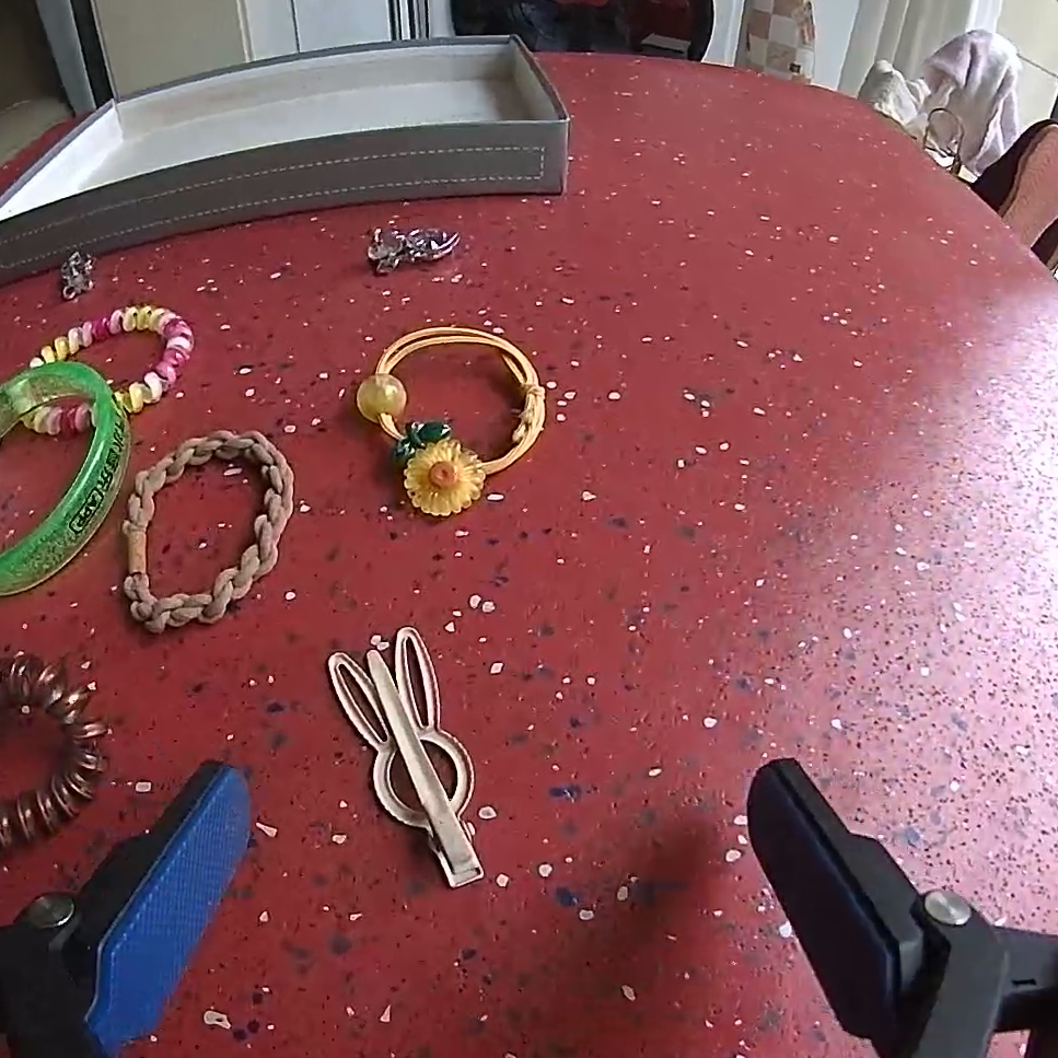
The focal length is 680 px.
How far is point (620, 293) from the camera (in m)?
0.219
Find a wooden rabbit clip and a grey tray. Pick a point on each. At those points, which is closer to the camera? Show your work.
Wooden rabbit clip: pixel (395, 707), depth ≈ 13.7 cm
Grey tray: pixel (456, 99), depth ≈ 33.6 cm
Comparison: 13.7 < 33.6
Answer: wooden rabbit clip
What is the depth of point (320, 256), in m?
0.235
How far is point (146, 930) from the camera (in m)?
0.071
